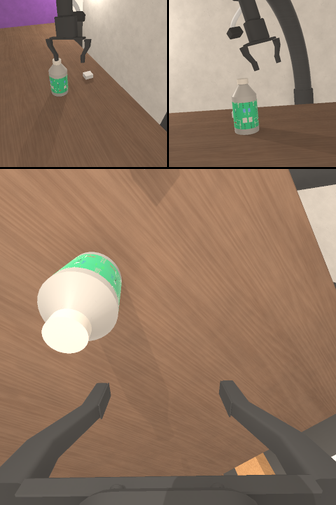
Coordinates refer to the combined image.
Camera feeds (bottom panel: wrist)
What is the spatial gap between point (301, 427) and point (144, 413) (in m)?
0.504

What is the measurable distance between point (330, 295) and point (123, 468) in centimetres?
64.7

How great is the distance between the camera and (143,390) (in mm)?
373

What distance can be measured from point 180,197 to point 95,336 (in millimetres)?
185

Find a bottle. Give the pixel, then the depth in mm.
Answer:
(80, 302), 137 mm

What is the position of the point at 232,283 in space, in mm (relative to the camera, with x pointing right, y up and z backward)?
(96, 80, -282)

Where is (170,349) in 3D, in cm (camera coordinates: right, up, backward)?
(0.3, -2.2, -32.9)

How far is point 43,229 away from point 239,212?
9.22 inches

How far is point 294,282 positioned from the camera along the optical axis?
300mm

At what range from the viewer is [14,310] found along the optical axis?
9.64 inches

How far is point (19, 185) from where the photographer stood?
0.182 meters

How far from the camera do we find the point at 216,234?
24.1 centimetres

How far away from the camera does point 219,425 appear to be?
0.497 m

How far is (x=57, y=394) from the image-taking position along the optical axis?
1.114ft

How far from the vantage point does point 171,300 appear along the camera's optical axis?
0.916ft
